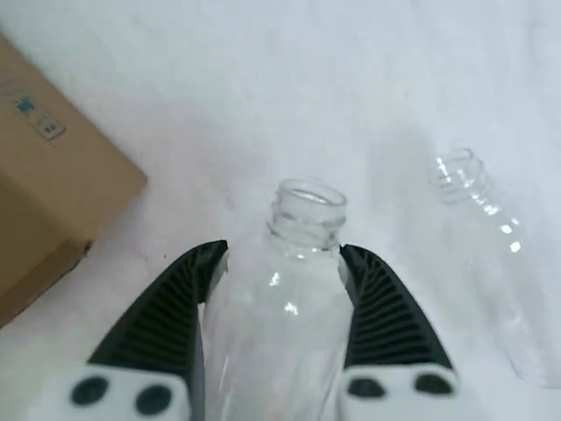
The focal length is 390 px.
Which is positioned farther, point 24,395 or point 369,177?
point 24,395

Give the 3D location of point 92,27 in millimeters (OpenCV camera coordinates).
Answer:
(-80, -75, 162)

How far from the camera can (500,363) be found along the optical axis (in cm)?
23.4

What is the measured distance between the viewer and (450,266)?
0.205 meters

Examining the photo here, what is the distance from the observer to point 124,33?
163 mm

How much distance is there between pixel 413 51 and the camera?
0.164 meters

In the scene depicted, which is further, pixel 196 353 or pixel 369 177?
pixel 369 177

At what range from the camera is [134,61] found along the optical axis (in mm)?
168

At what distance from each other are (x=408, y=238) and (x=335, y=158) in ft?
0.186

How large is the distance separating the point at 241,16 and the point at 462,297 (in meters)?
0.177

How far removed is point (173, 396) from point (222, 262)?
0.187 feet

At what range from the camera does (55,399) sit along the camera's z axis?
6.9 centimetres

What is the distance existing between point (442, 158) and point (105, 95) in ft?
0.502

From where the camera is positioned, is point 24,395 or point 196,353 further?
point 24,395

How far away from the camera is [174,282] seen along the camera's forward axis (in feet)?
0.345

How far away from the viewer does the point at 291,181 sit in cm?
18.5

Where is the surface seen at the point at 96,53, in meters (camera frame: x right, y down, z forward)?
(-0.080, -0.066, 0.167)
